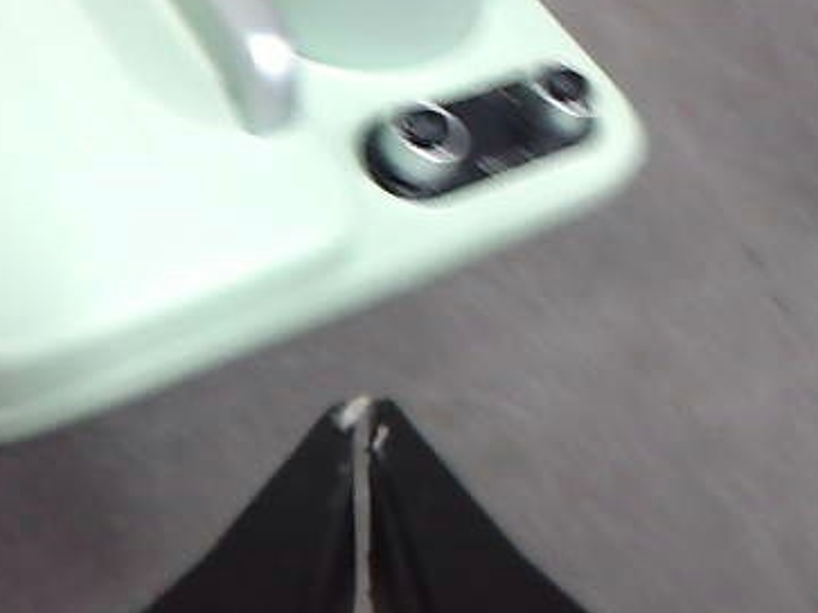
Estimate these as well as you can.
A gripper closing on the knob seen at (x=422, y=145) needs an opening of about 3.8cm.
